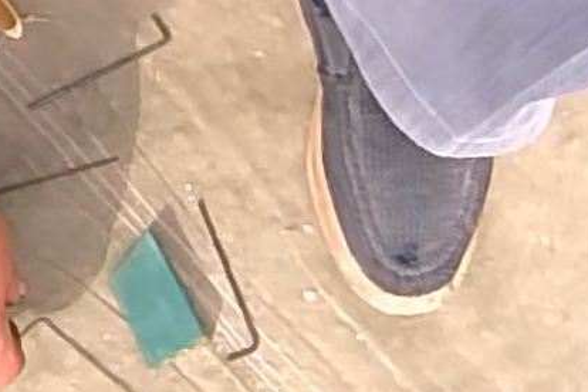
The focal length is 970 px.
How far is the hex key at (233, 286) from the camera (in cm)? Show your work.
Edge pixels: (204, 198), (231, 363)
True size ≈ 9.4 cm
Apparent size = √((231 - 204)² + (363 - 198)²) = 167 px
Depth = focal length · true size / apparent size = 970 · 9.4 / 167 = 54.6 cm
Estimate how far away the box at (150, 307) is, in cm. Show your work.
Edge pixels: (131, 243), (186, 351)
True size ≈ 6.7 cm
Apparent size = √((186 - 131)² + (351 - 243)²) = 121 px
Depth = focal length · true size / apparent size = 970 · 6.7 / 121 = 53.7 cm
